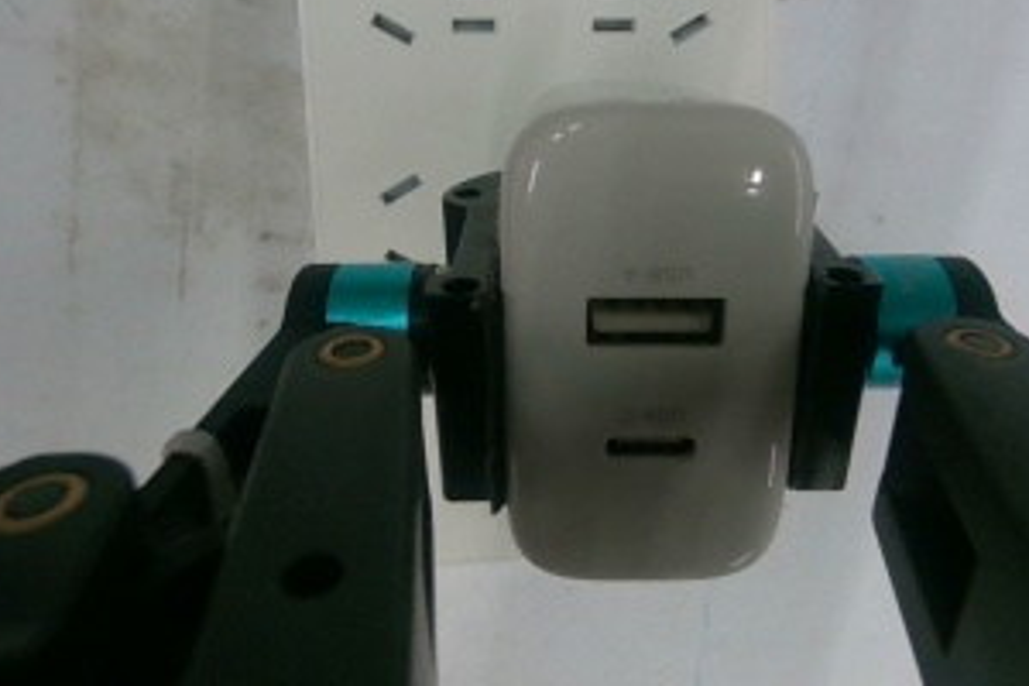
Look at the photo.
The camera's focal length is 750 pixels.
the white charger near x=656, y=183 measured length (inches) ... 2.3
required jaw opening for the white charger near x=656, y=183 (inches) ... 1.3
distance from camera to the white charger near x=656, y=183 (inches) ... 3.3
